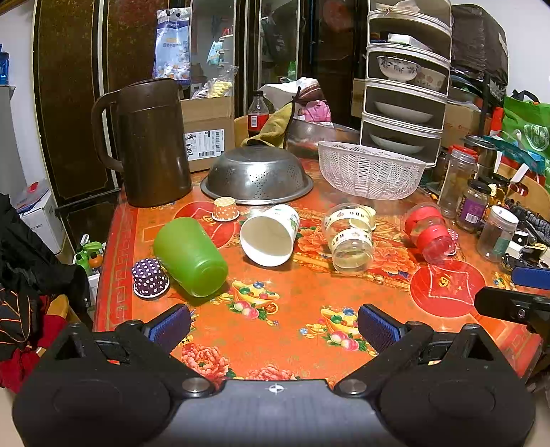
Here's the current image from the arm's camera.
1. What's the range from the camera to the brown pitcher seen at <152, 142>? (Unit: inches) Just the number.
18.3
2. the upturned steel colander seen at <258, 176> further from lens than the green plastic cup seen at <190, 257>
yes
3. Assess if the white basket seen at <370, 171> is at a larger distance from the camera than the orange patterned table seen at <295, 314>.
yes
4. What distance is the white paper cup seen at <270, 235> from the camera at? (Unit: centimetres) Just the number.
33.2
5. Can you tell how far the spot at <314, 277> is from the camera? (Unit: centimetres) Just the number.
33.7
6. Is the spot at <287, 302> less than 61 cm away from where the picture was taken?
yes
